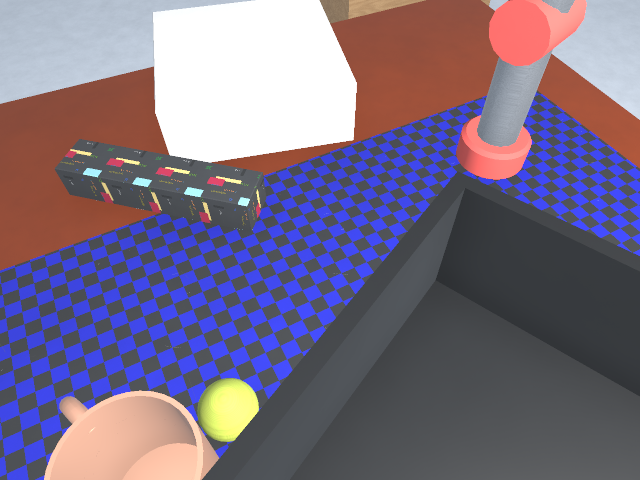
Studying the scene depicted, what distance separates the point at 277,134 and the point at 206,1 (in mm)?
1898

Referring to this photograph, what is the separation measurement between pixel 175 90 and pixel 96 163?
10.5cm

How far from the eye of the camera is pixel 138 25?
2.010 metres

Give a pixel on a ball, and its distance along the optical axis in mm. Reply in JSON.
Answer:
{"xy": [226, 408], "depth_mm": 329}

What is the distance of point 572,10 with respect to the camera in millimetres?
394

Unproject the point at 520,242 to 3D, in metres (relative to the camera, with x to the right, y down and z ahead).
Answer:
(0.140, 0.002, 0.344)

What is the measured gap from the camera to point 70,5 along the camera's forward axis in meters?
2.116

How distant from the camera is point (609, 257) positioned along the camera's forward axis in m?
0.306

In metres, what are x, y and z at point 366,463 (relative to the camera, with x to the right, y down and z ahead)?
(0.032, 0.156, 0.343)

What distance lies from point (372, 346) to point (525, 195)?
0.851 feet

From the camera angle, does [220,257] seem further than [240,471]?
Yes

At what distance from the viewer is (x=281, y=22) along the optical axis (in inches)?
22.36

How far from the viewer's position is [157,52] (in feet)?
1.746

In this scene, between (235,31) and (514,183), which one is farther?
(235,31)

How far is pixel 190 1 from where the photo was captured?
2.128 m

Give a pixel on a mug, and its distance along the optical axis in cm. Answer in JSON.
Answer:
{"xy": [130, 441], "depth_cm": 32.1}

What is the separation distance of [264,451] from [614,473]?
0.252m

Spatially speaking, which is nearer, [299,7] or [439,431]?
[439,431]

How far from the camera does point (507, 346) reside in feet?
1.300
